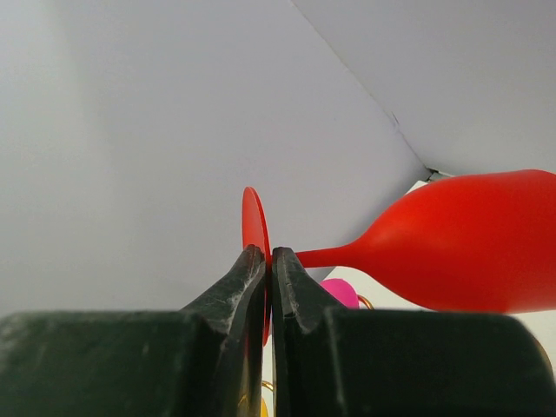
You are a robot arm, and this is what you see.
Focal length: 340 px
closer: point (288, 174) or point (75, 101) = point (75, 101)
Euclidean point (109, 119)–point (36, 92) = 123 mm
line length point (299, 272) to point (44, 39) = 679 mm
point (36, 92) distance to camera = 588 mm
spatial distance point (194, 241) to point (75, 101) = 355 mm
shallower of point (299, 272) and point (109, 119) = point (299, 272)
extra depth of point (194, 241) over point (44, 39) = 191 mm
